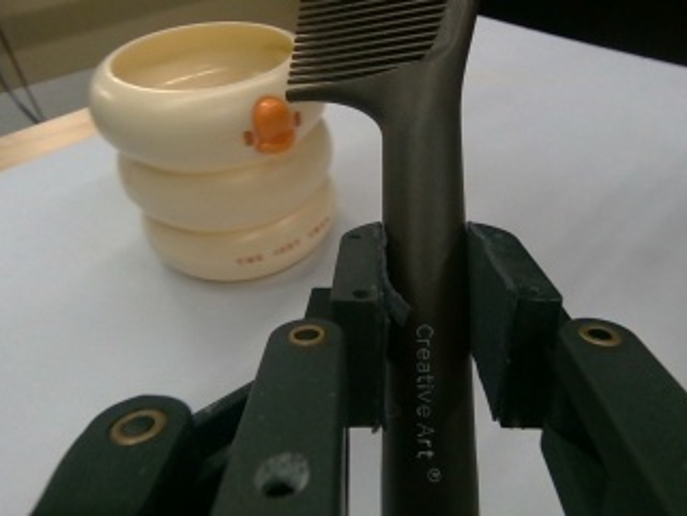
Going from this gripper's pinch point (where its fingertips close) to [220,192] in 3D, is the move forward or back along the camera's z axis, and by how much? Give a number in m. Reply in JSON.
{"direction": "forward", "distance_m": 0.088}

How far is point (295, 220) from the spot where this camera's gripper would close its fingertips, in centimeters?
12.2

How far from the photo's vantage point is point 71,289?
0.797 ft

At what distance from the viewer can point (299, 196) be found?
216 mm

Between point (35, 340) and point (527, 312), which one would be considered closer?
point (527, 312)

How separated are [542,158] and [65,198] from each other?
1.014ft

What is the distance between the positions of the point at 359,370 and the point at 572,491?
0.035 m

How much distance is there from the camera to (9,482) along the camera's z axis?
0.175 m

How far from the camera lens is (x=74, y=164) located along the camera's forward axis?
0.329 metres

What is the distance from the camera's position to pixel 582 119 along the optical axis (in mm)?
341

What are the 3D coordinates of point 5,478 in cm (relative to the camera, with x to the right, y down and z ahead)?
(-12.2, 8.0, 17.6)

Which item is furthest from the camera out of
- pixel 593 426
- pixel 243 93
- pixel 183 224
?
pixel 183 224

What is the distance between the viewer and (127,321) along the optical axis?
8.87 inches

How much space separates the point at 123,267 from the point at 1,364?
67mm

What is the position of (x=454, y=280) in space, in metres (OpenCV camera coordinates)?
(0.020, 0.004, 0.084)

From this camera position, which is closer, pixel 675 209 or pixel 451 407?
pixel 451 407

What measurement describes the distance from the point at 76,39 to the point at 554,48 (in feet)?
4.223

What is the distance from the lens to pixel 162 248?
0.232 meters

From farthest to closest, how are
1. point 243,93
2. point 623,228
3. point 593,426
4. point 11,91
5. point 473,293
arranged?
point 11,91 > point 623,228 > point 243,93 > point 473,293 > point 593,426

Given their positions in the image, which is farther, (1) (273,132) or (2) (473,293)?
(1) (273,132)

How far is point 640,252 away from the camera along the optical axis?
0.237m

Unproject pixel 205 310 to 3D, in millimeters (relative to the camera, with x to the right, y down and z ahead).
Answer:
(-66, 25, 227)

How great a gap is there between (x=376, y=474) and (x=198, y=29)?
0.217 metres

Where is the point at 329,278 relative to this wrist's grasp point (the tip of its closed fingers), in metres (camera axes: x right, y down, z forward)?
(-0.025, 0.004, 0.126)

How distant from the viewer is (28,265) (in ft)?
0.844

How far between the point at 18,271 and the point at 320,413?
260mm

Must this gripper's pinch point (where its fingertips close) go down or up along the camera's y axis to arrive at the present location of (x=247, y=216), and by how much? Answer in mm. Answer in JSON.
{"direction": "up", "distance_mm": 25}
